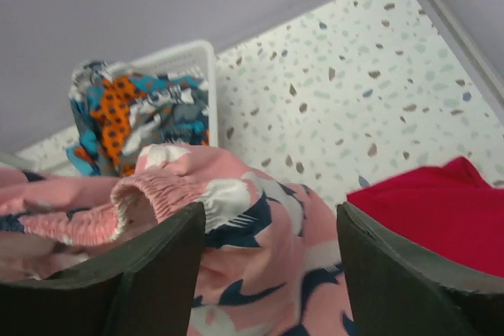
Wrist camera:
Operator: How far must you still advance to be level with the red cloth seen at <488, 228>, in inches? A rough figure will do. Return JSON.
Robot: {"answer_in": 5}
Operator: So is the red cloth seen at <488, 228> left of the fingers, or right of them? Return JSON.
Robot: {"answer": "right"}
